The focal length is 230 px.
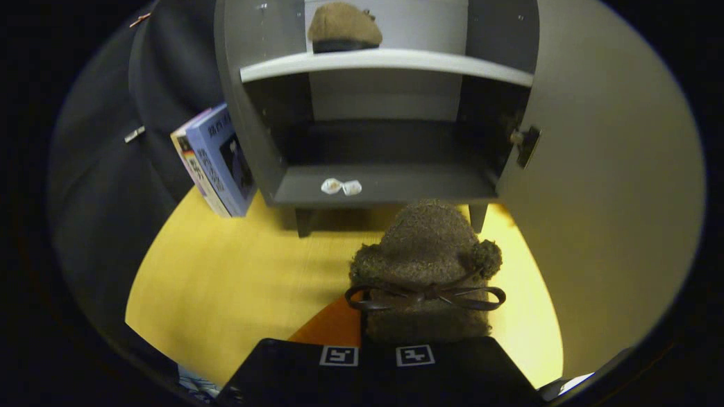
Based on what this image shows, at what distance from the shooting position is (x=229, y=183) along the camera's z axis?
373 mm

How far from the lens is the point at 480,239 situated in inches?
13.99

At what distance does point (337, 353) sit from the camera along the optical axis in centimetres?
6.6

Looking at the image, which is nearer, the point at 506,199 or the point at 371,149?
the point at 506,199

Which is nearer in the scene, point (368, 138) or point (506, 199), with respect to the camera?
point (506, 199)

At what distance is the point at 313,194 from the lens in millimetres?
299

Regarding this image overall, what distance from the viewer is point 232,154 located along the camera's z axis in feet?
1.22

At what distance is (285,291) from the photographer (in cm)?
30.9

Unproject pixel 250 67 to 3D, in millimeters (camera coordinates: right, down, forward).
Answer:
(-126, -167, 183)

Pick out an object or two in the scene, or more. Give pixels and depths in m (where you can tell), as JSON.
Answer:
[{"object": "brown fuzzy shoe", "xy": [425, 264]}, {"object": "catch", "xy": [527, 144], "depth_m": 0.211}, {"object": "grey shoe cabinet", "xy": [237, 41]}]

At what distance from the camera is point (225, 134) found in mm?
341

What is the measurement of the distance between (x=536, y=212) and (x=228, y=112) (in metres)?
0.51

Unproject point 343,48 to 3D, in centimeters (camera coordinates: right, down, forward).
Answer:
(-2.5, -19.6, 19.7)

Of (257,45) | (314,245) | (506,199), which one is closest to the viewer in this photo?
(257,45)

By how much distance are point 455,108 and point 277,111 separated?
39.2 centimetres

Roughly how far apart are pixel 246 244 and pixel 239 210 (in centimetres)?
8.5

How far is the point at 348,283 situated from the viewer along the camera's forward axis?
1.038 ft

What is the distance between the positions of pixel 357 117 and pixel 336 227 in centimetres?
29.4
